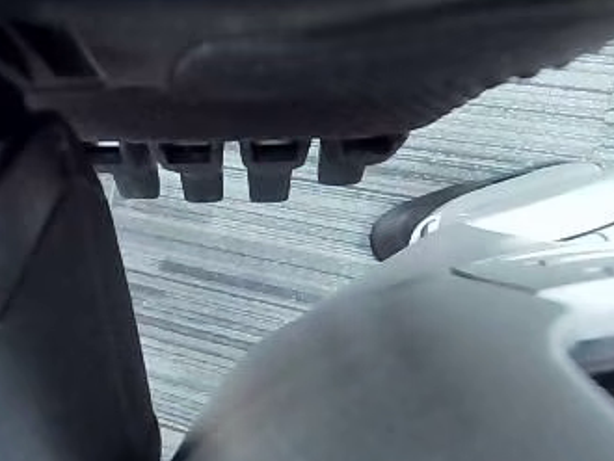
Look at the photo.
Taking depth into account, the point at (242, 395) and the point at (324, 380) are 1.4 centimetres apart.
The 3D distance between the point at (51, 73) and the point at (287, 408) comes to 5.7 centimetres.
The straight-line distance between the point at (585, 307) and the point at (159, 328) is 59.9 centimetres.
